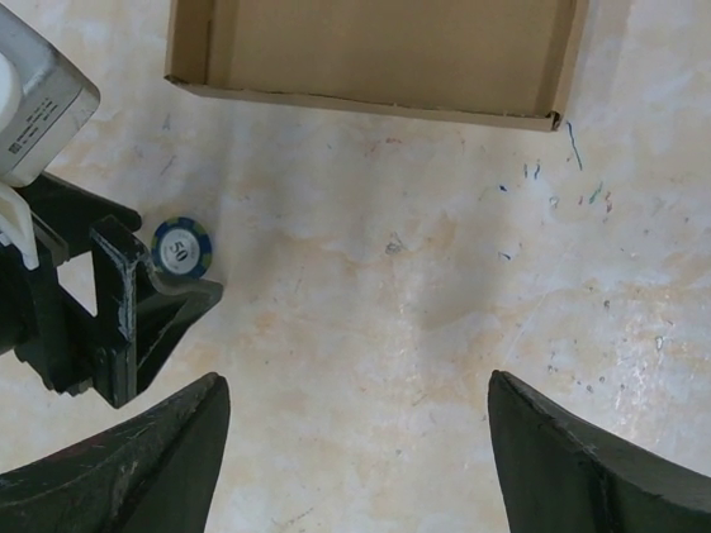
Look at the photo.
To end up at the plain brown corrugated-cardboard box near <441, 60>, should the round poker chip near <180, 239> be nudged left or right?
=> Right.
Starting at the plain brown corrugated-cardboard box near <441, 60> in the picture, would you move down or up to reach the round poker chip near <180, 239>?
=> Down.
